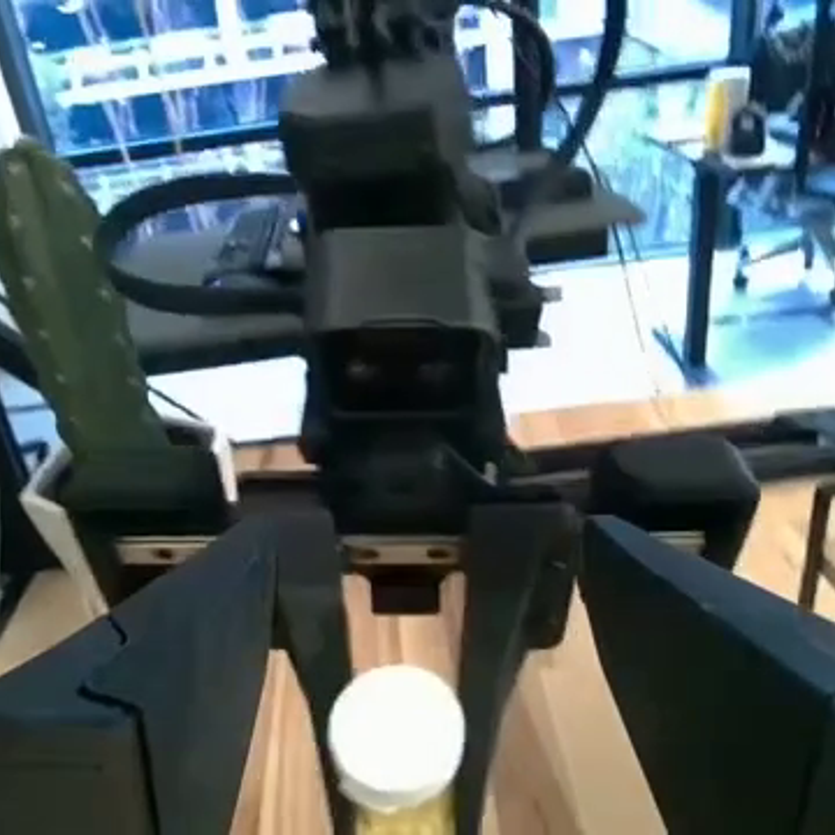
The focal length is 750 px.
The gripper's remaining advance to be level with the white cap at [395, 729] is 0.8 inches.
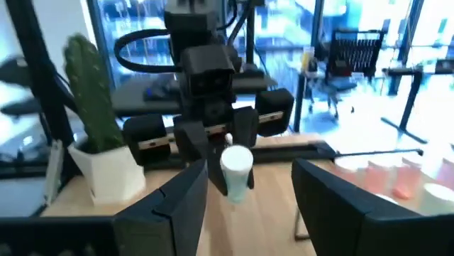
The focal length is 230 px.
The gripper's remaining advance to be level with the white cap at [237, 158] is 2.8 inches.
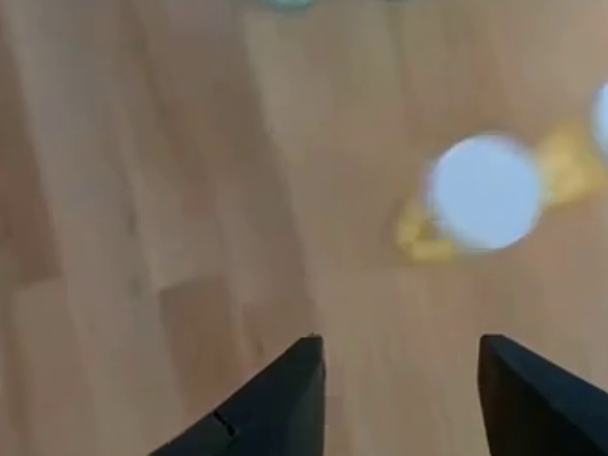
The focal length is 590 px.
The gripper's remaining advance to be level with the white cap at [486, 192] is 1.3 inches.
